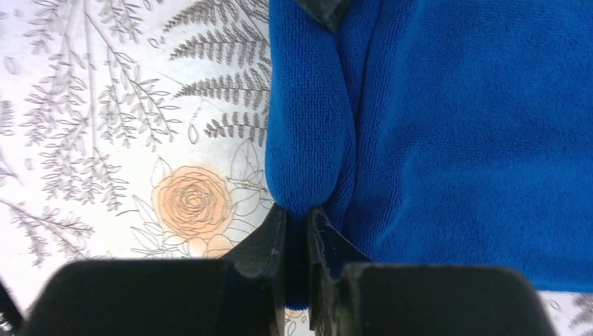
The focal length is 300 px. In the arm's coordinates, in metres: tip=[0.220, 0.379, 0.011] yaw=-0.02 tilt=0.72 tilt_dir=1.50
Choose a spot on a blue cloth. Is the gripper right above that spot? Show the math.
Blue cloth: pixel (431, 129)
Where the gripper would land: (297, 204)
Offset right in the image ≈ 0.064 m
Offset up in the image ≈ 0.037 m
Image right, in the arm's axes = (cos(yaw), sin(yaw)) = (cos(-0.02), sin(-0.02)) = (1.000, -0.020)
Image up, in the arm's axes = (-sin(yaw), cos(yaw)) = (0.020, 1.000)
Move = offset right × image right + offset up × image up = 0.064 × (1.000, -0.020) + 0.037 × (0.020, 1.000) = (0.065, 0.036) m
Target = tip + move = (0.220, 0.379) + (0.065, 0.036) = (0.285, 0.415) m
Distance to move = √(0.065² + 0.036²) = 0.074 m
Lined up (within 0.02 m)? 0.074 ≥ 0.02, so no
